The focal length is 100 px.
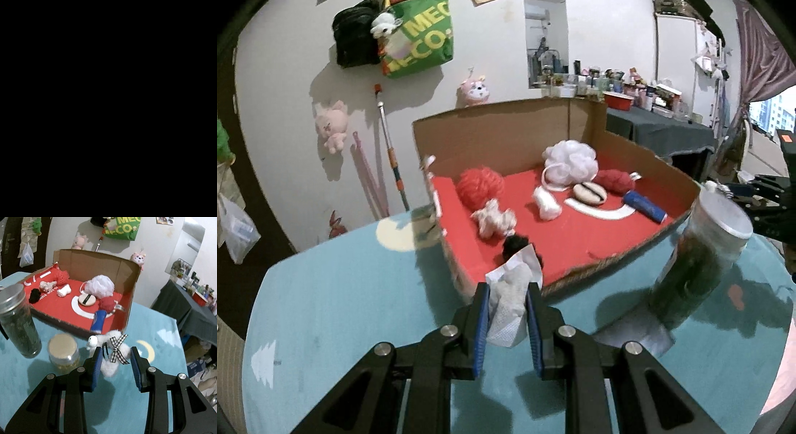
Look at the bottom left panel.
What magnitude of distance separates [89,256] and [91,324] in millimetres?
270

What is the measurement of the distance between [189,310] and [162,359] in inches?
19.53

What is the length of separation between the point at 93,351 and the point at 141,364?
0.225 feet

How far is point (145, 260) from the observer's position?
3.020 feet

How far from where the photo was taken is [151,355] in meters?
0.221

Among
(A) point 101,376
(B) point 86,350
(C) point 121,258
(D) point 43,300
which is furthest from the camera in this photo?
(C) point 121,258

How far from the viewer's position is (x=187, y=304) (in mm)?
525

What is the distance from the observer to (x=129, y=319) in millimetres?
301

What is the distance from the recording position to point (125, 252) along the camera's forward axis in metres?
0.930

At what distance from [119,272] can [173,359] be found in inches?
13.16

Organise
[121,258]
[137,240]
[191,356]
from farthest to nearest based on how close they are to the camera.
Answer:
[191,356]
[137,240]
[121,258]

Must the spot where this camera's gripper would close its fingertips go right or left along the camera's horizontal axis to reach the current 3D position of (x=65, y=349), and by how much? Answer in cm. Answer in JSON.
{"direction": "left", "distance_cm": 5.9}

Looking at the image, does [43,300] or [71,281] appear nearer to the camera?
[43,300]

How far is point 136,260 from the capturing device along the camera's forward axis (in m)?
0.876

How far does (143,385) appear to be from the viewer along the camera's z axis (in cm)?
6.2

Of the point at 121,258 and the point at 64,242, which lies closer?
the point at 121,258

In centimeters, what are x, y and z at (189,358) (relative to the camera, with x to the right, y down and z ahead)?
(101.1, 43.3, 94.9)

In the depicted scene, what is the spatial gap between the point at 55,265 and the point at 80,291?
0.648 ft

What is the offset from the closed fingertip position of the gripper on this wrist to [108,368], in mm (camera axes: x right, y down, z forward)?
(-10, 17, -13)

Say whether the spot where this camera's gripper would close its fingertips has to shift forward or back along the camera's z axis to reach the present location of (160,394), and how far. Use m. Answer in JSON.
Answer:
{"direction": "back", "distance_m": 0.082}

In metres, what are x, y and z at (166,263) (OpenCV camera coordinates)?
(0.631, -0.689, 0.860)

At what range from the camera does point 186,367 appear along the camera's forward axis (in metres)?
0.202

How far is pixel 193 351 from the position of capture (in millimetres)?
884

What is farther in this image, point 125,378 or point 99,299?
point 99,299

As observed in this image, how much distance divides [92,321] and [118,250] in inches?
42.59

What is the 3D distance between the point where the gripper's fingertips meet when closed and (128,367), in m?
0.083

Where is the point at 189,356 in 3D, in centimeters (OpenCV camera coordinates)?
(99.2, 39.7, 94.4)
